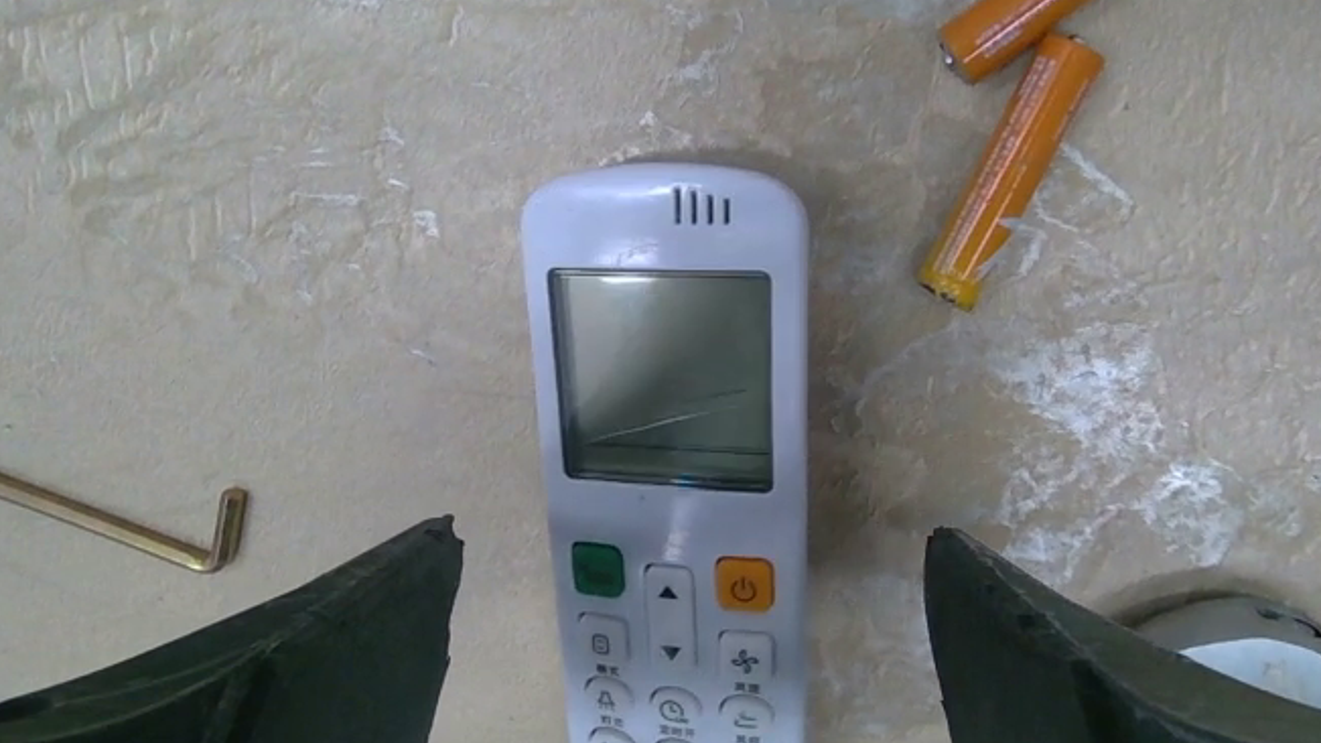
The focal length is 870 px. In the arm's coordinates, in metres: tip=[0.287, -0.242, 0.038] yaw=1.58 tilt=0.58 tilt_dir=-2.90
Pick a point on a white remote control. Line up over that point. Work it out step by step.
White remote control: at (664, 244)
Where the gripper would land: (693, 542)
Offset right in the picture ≈ -0.005 m
Offset up in the picture ≈ 0.050 m
Picture right, in the arm's axes = (cos(yaw), sin(yaw)) = (cos(1.58), sin(1.58)) = (-0.009, 1.000)
Picture up, in the arm's axes = (-sin(yaw), cos(yaw)) = (-1.000, -0.009)
Move = offset right × picture right + offset up × picture up = -0.005 × (-0.009, 1.000) + 0.050 × (-1.000, -0.009) = (-0.050, -0.005) m
New position = tip + move = (0.287, -0.242) + (-0.050, -0.005) = (0.237, -0.247) m
Distance to move = √((-0.050)² + (-0.005)²) = 0.050 m
Lined up before moving (within 0.02 m)? 0.050 ≥ 0.02, so no
